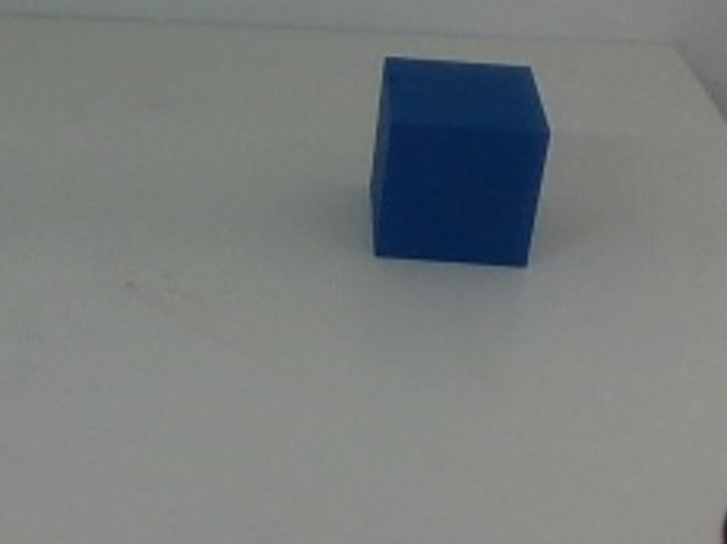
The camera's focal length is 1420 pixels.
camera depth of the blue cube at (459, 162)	45 centimeters
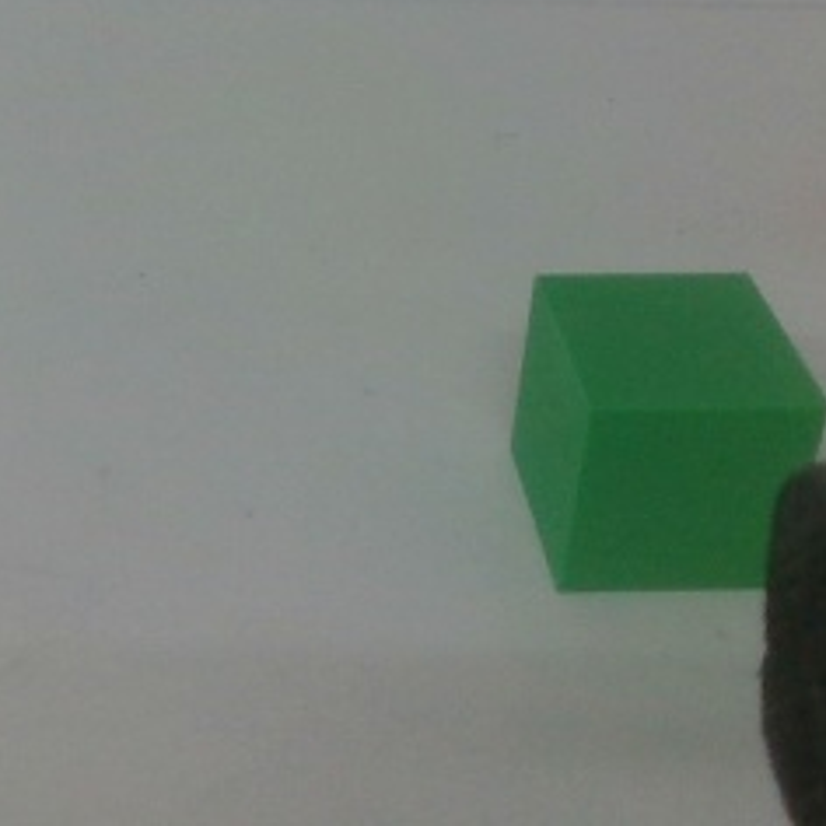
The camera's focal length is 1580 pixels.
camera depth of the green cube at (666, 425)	33 centimeters
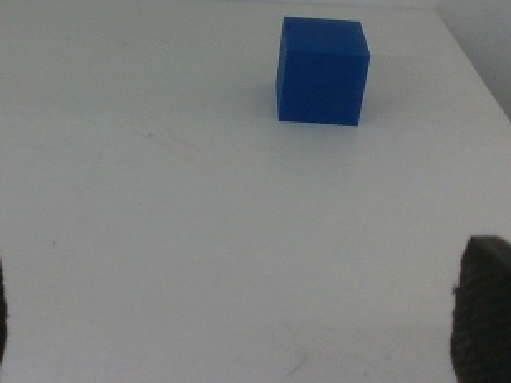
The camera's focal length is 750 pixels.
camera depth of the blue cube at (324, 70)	45 centimeters
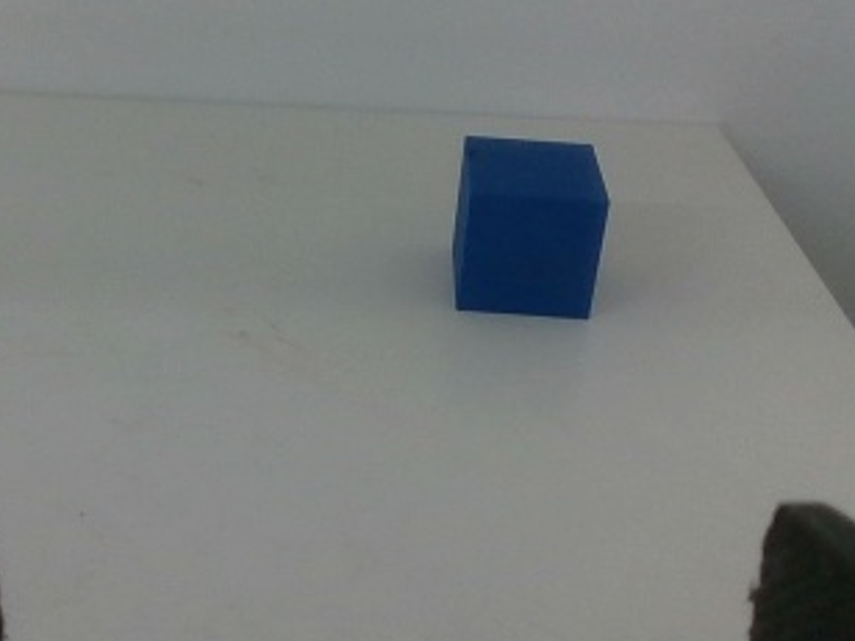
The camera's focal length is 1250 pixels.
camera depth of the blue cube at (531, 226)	45 centimeters
